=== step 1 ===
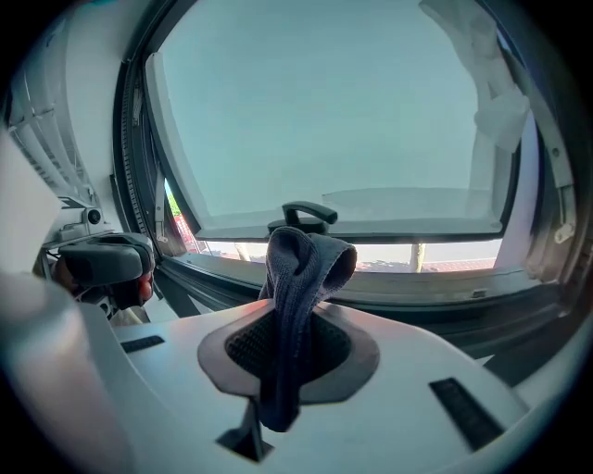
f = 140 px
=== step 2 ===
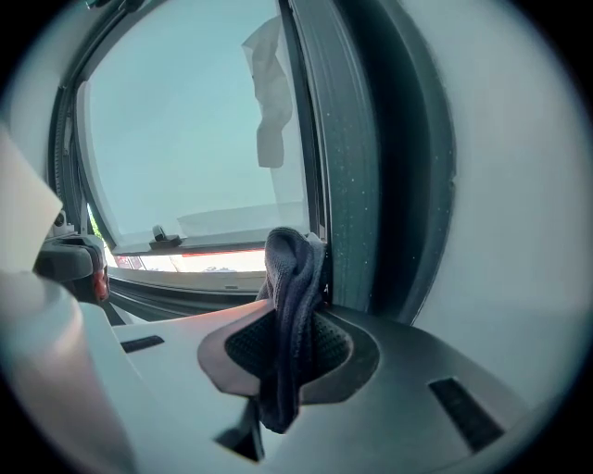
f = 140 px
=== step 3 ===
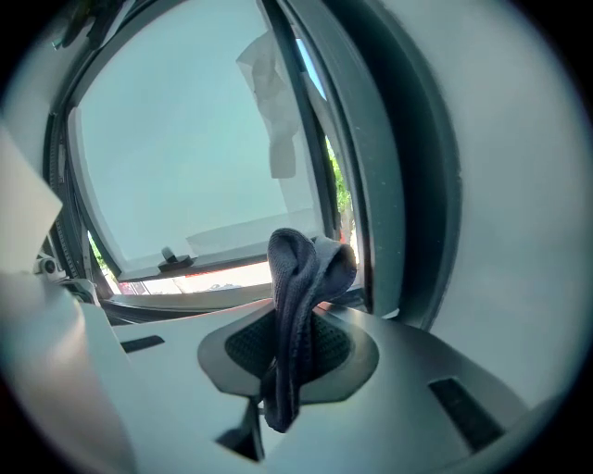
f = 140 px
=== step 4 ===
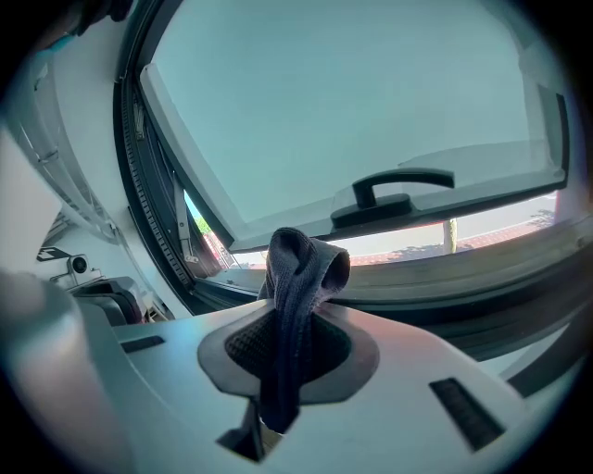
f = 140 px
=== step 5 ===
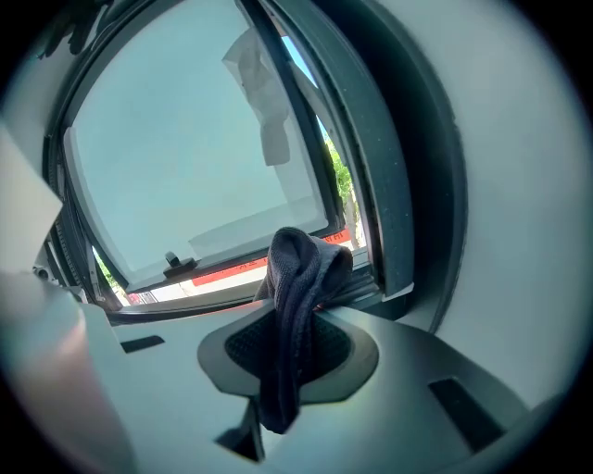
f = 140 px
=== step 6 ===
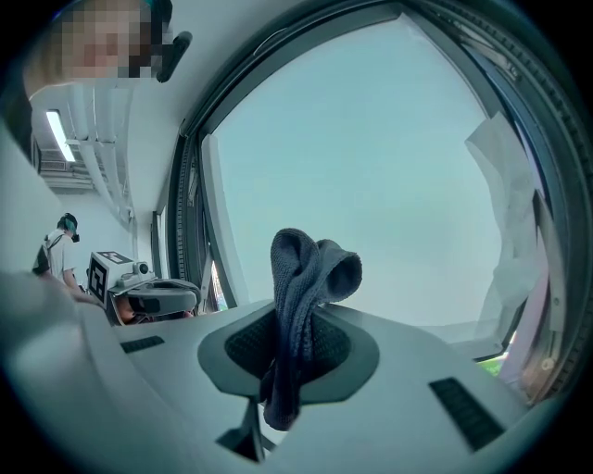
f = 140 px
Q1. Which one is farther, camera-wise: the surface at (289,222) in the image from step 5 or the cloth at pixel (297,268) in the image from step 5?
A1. The farther one is the surface at (289,222) in the image from step 5.

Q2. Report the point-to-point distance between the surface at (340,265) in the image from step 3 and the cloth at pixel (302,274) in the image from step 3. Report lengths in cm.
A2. Roughly 3.2 centimetres in a straight line.

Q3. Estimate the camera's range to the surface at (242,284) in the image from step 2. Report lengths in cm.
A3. It's 19.5 centimetres away.

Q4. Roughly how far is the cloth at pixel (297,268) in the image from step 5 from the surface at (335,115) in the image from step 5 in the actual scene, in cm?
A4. Estimated: 11.3 centimetres.

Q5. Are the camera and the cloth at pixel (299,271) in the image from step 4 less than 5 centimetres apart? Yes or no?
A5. No

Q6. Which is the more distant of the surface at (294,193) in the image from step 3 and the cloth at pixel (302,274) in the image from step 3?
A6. The surface at (294,193) in the image from step 3, it's more distant.

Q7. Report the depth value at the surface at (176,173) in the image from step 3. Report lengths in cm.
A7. The camera is 23.8 centimetres from the surface at (176,173) in the image from step 3.

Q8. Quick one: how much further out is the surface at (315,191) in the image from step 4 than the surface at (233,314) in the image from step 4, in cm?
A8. Something like 17.0 centimetres.

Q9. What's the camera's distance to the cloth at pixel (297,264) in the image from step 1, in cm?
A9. I'd say 9.5 centimetres.

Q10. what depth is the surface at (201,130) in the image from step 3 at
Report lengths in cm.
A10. Its depth is about 20.7 centimetres.

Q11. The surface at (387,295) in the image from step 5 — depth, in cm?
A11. 10.1 centimetres.

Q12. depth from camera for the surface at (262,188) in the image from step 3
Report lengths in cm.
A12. 26.3 centimetres, roughly.

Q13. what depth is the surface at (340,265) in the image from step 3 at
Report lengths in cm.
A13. 10.0 centimetres, roughly.

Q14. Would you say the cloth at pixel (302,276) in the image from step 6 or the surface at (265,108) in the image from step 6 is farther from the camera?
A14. It would be the surface at (265,108) in the image from step 6.

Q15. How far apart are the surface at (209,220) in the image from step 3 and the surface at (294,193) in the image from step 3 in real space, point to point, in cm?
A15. That's roughly 19.6 centimetres.

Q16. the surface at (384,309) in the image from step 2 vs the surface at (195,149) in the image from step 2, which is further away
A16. Farther: the surface at (195,149) in the image from step 2

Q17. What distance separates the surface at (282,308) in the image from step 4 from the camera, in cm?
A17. About 8.2 centimetres.

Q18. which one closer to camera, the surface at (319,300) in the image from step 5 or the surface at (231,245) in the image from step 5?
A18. the surface at (319,300) in the image from step 5

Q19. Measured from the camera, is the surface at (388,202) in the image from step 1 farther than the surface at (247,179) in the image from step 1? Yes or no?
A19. No

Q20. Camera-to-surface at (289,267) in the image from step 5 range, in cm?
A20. Somewhere near 9.1 centimetres.

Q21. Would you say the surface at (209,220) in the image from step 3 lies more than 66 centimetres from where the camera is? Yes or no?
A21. No

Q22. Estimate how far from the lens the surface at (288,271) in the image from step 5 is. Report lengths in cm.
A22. Close to 8.9 centimetres.

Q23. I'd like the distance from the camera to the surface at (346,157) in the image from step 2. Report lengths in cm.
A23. It's about 6.6 centimetres away.

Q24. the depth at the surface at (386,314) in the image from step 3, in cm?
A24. Depth: 11.1 centimetres.

